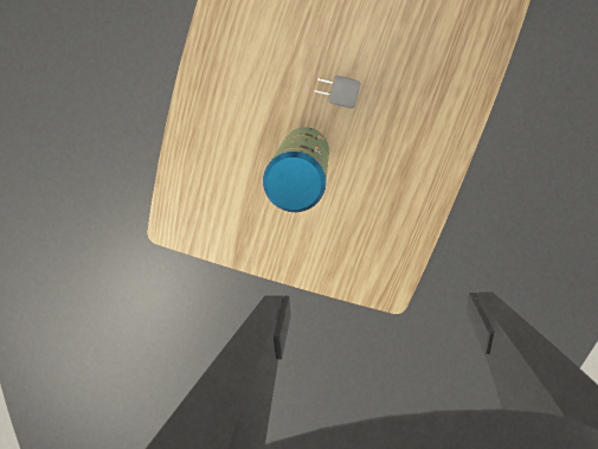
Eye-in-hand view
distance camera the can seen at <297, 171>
Roughly 34.7 centimetres.

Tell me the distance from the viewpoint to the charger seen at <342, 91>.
It's roughly 42.3 centimetres from the lens.

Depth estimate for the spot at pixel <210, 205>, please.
Roughly 51.0 centimetres from the viewpoint.

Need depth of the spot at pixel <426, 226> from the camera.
That's 49.7 centimetres.

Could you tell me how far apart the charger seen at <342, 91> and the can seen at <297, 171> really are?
It's about 12.7 centimetres.

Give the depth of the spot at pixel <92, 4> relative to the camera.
I'd estimate 43.0 centimetres.

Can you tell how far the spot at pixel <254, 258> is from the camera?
The depth is 53.2 centimetres.

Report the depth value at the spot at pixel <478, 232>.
About 49.6 centimetres.

